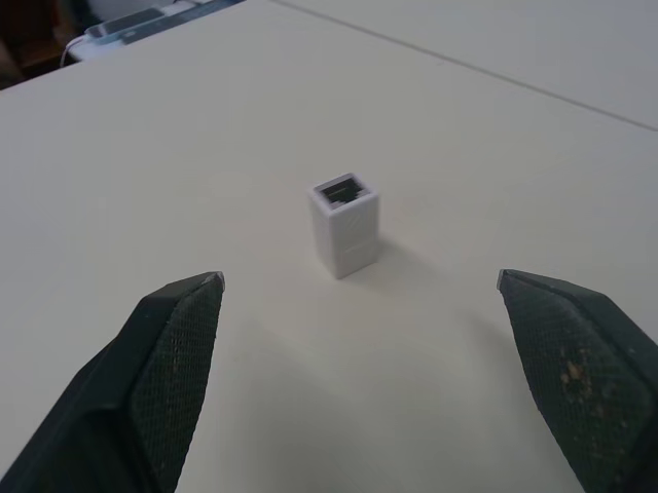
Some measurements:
Prompt: Along the viewing direction, how far away is pixel (142,319)?
Response: 6.9cm.

Prompt: Along the viewing direction, how far away is pixel (362,431)?
Response: 9.8cm.

Prompt: Along the viewing direction, how far away is pixel (597,385)?
Response: 6.4cm.

Prompt: Along the viewing direction, how far away is pixel (375,461)?
Response: 9.1cm.

Prompt: Along the viewing direction, how far away is pixel (293,380)?
Response: 11.1cm.

Prompt: Along the viewing direction, how far away is pixel (357,237)?
Response: 14.0cm.

